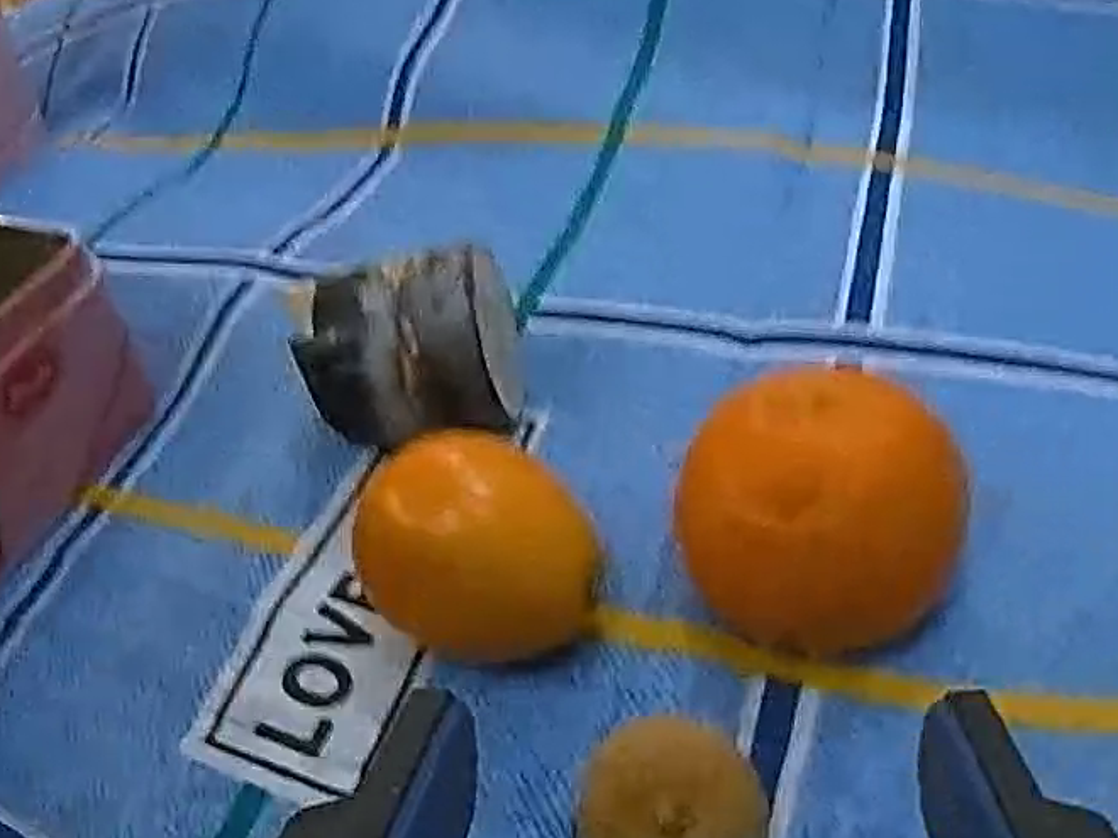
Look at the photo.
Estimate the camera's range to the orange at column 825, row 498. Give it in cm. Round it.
roughly 15 centimeters

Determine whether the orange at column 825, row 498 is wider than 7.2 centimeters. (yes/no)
no

